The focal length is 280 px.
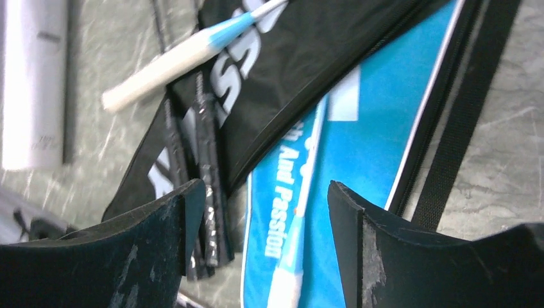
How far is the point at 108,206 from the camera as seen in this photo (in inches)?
14.31

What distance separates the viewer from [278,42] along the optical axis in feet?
0.798

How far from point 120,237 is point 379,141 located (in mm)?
194

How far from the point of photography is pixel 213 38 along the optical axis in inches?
9.98

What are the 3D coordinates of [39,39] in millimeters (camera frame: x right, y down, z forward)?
(-335, -159, 388)

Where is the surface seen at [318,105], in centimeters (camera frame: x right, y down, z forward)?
(3.5, -4.0, 23.5)

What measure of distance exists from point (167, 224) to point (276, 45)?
0.193m

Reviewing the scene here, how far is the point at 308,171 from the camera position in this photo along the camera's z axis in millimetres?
243

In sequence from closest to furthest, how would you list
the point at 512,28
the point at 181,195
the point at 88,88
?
the point at 181,195 < the point at 512,28 < the point at 88,88

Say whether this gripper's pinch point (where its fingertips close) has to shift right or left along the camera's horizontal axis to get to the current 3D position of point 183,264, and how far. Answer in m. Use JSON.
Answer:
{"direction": "left", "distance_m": 0.033}

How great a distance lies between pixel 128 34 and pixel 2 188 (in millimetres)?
419

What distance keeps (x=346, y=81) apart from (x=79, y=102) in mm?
394

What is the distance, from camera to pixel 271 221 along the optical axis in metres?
0.264

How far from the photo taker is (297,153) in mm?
250

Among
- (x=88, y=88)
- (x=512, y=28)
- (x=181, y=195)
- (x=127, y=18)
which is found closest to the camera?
(x=181, y=195)

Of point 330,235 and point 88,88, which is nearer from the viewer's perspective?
point 330,235

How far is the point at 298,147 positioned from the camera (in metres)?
0.250

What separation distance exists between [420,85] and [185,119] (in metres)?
0.237

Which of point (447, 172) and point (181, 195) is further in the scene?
point (447, 172)

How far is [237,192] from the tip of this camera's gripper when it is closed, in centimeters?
15.1

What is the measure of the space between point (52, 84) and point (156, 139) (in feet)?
0.701

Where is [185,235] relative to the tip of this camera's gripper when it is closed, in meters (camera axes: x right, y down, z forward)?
(-0.032, 0.016, -0.035)

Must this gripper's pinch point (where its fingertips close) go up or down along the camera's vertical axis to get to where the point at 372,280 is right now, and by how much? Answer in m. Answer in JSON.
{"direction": "down", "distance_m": 0.017}

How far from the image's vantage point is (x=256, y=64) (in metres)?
0.257

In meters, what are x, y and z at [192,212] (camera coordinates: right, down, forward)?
(-0.038, 0.027, 0.126)

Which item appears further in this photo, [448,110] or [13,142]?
[13,142]

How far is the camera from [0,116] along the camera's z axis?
431 millimetres
